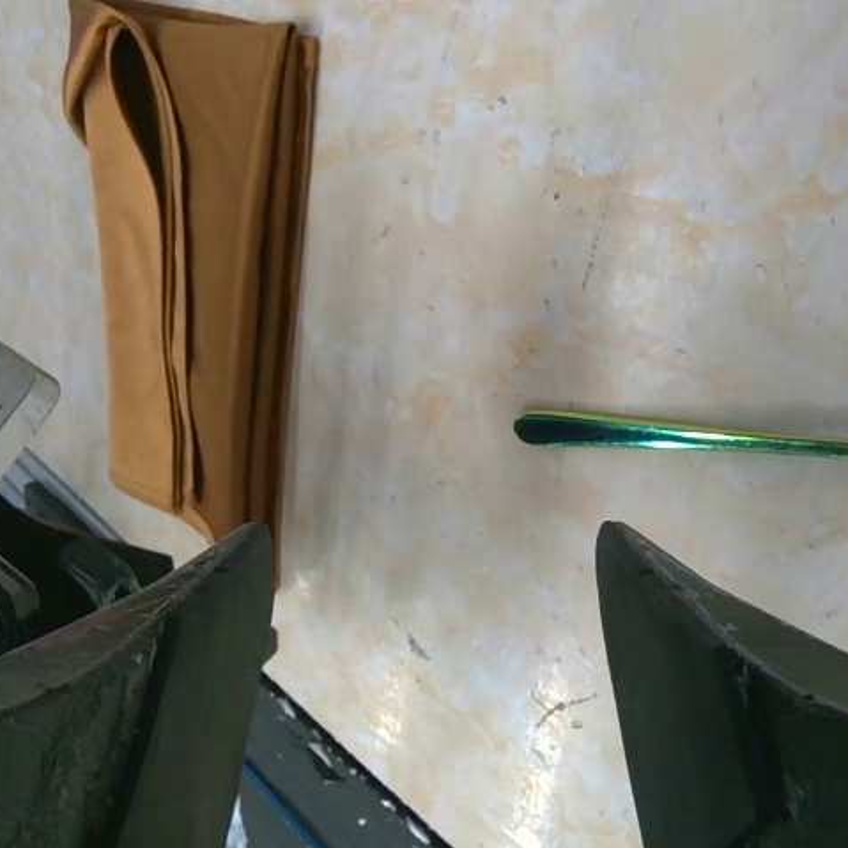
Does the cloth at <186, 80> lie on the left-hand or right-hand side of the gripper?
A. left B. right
A.
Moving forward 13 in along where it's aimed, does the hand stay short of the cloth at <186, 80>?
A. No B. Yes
A.
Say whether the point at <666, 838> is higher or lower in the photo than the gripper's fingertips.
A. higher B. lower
B.
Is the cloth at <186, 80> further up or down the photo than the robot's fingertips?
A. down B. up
B.
